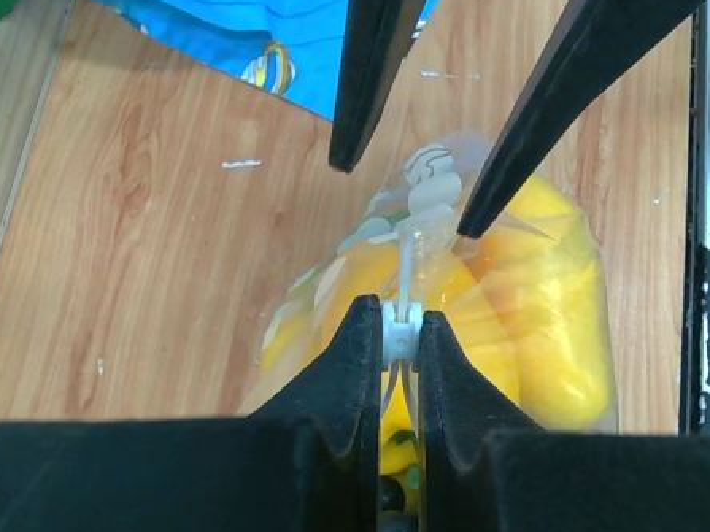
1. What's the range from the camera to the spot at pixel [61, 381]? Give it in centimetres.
40.1
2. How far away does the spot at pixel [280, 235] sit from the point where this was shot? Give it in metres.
0.408
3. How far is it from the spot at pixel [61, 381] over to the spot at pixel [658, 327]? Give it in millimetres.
370
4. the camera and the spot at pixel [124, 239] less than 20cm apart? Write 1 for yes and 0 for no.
0
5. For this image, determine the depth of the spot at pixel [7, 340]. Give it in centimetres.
41.2
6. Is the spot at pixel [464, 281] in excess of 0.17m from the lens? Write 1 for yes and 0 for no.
1
